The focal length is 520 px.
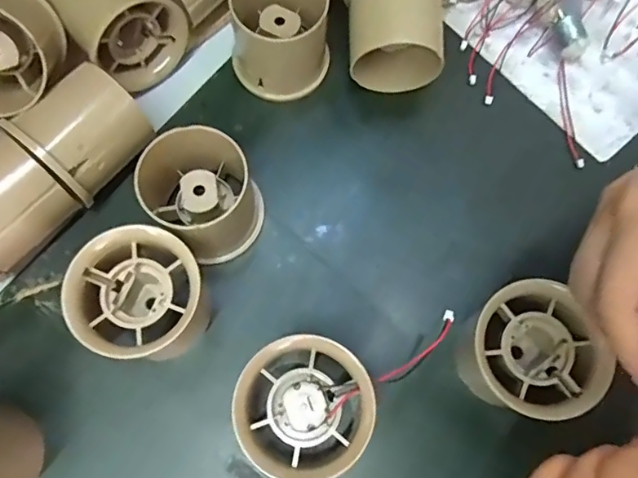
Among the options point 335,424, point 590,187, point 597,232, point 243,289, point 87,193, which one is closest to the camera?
point 597,232

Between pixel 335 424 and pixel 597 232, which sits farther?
pixel 335 424

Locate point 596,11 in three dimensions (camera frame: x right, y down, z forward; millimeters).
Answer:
(175, -143, 328)

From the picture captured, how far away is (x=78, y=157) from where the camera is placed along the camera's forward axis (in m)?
0.244

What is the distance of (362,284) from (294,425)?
0.394 feet

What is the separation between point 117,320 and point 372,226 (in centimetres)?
15.4

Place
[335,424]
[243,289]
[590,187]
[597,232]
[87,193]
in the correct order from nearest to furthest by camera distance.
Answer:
1. [597,232]
2. [335,424]
3. [87,193]
4. [590,187]
5. [243,289]

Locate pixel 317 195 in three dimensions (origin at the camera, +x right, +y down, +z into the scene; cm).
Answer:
(-0.1, -2.6, 31.1)

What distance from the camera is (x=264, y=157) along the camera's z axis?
12.17 inches

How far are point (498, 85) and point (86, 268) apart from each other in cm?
24.4

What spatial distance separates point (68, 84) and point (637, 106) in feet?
1.016

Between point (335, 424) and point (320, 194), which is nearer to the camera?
point (335, 424)

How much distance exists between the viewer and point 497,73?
308 millimetres

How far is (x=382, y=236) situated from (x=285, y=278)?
0.065 m

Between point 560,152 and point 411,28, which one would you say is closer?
point 411,28

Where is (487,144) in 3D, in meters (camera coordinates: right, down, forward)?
(0.097, -0.054, 0.301)

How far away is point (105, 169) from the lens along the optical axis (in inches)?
10.04

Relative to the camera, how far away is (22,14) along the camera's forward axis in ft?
0.862

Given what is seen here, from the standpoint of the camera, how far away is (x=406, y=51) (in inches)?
10.47

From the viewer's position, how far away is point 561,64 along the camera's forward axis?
308 mm

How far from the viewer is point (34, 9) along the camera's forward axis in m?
0.264

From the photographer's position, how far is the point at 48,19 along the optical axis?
10.55 inches

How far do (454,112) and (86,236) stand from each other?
21.7 centimetres
